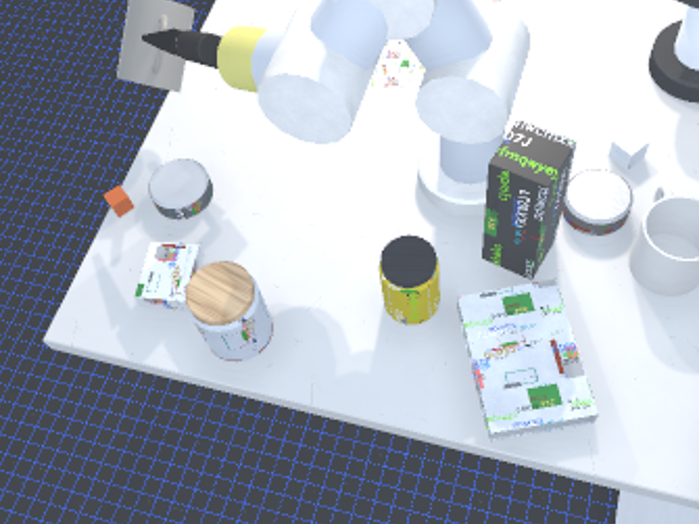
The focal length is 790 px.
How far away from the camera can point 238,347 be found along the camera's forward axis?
0.942 metres

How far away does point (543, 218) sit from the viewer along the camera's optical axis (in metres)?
0.877

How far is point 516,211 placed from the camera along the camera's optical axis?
895 millimetres

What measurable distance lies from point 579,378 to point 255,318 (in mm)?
376

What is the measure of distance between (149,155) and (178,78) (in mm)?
144

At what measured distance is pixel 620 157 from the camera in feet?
3.471

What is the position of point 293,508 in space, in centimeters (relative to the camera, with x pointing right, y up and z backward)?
(-11.5, -50.1, -158.6)

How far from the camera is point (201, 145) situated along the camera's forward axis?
1170 mm

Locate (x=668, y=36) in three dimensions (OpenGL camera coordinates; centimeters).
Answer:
(44.7, 31.5, -113.1)

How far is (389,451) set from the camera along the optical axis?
1.626m

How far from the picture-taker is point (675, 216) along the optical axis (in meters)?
0.969

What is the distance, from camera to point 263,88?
84.6cm

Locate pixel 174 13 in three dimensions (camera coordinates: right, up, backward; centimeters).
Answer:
(-22.8, 32.1, -104.5)

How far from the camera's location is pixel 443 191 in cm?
103.7
